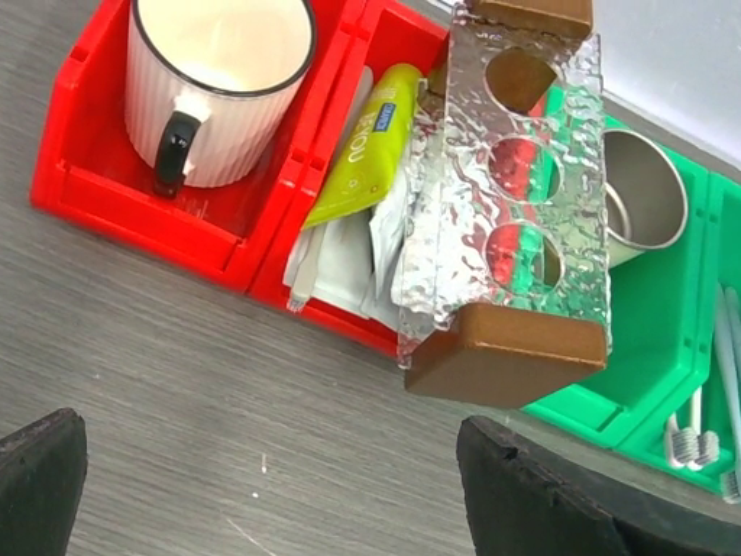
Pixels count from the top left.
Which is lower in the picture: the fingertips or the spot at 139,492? the spot at 139,492
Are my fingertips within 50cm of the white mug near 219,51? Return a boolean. true
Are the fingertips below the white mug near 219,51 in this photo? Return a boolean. true
